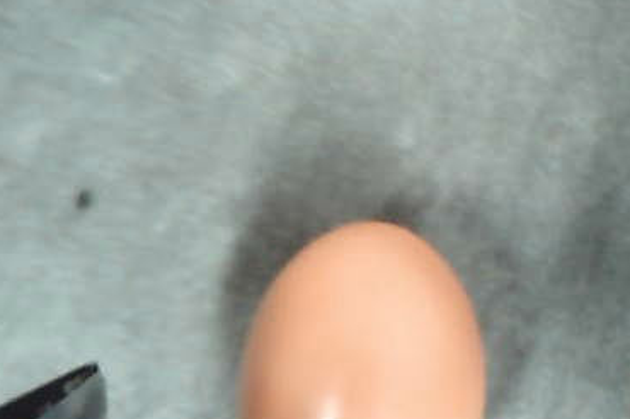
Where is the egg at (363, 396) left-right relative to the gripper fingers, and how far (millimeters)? For the egg at (363, 396): 3 mm to the left.
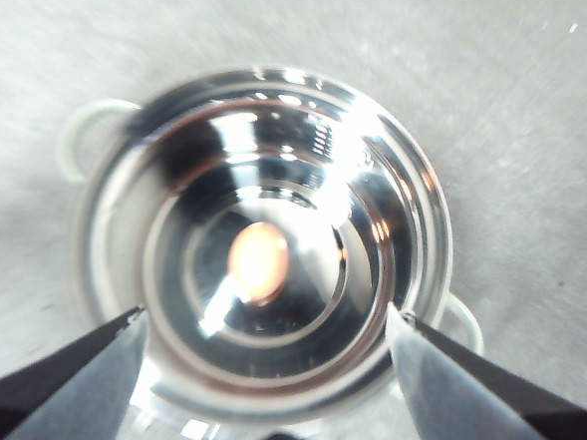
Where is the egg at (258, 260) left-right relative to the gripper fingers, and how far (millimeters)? For the egg at (258, 260): 13 mm to the left.
